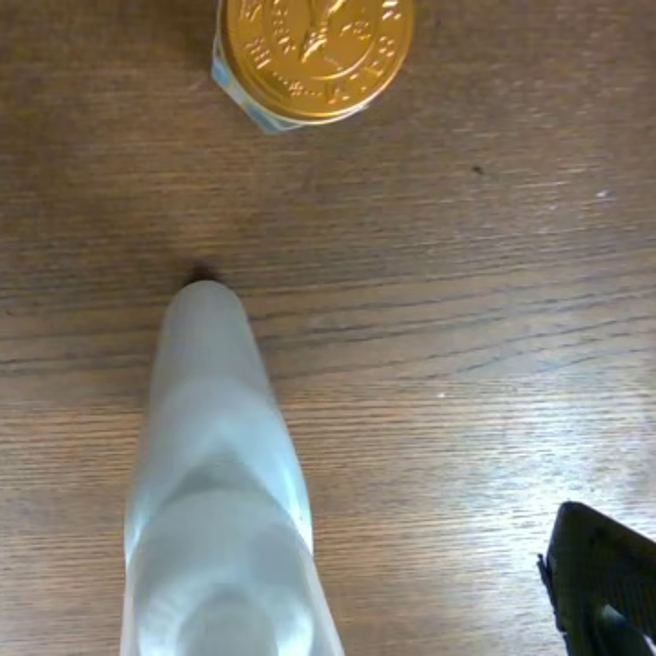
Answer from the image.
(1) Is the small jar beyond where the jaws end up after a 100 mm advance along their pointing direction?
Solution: no
